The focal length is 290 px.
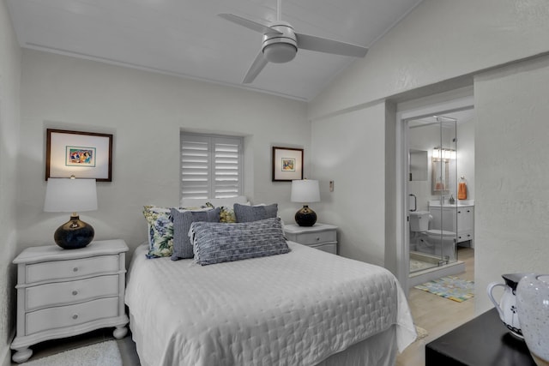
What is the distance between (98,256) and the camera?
2.37 m

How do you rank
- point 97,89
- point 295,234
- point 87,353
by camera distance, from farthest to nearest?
point 295,234, point 97,89, point 87,353

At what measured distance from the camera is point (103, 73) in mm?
2828

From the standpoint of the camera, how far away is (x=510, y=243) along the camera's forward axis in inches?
86.3

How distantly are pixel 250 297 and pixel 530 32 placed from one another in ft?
8.42

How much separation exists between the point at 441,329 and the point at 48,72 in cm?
421

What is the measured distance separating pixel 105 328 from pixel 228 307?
1.87 m

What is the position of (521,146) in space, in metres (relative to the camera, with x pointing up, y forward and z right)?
(0.27, 2.13, 1.80)

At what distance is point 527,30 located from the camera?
204 centimetres

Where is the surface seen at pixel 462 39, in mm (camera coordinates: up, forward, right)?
(1173, 2404, 1541)

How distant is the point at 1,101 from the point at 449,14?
3416 millimetres

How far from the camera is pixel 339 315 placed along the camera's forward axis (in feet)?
5.50

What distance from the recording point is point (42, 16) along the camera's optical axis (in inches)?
89.6

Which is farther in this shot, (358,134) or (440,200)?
(440,200)

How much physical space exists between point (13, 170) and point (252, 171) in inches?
89.1

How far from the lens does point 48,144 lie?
102 inches

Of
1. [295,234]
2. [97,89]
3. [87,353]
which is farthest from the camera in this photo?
[295,234]

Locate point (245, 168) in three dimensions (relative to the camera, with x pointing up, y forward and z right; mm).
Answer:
(190, 3824, -374)

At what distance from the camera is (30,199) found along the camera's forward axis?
2.52m

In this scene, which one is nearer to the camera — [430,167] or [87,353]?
[87,353]

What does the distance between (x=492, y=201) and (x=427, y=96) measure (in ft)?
4.05

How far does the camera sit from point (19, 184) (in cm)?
247

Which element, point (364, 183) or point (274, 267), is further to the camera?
point (364, 183)
